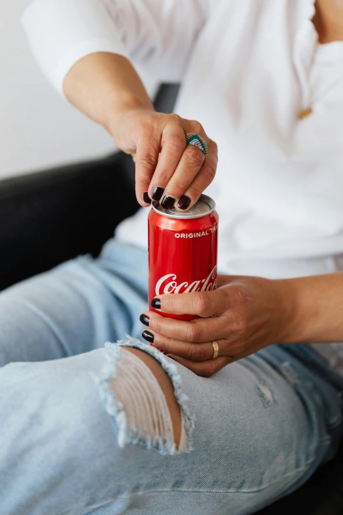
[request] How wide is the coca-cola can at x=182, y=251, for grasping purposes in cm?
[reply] 6
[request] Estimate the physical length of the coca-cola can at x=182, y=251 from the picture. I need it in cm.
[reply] 12
